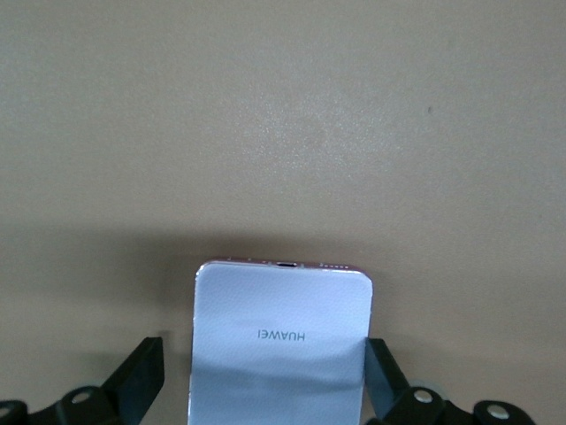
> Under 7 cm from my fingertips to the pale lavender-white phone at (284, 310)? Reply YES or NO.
YES
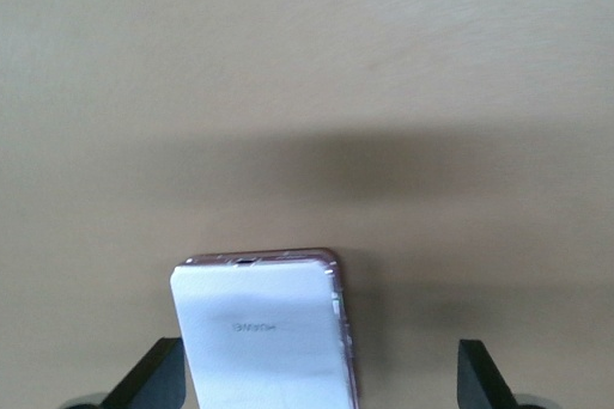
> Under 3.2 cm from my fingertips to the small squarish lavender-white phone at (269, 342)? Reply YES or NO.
NO
